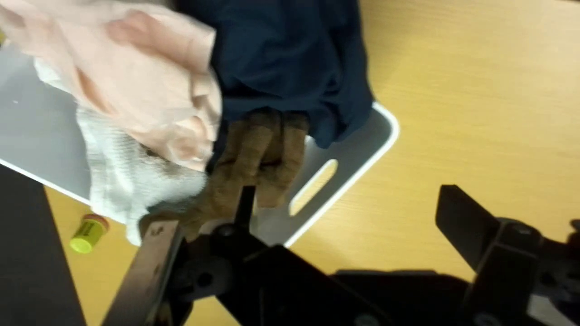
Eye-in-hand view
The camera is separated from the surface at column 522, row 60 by 44 cm.
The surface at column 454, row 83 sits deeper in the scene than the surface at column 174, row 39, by 22 cm.
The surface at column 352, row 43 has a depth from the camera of 27 cm.
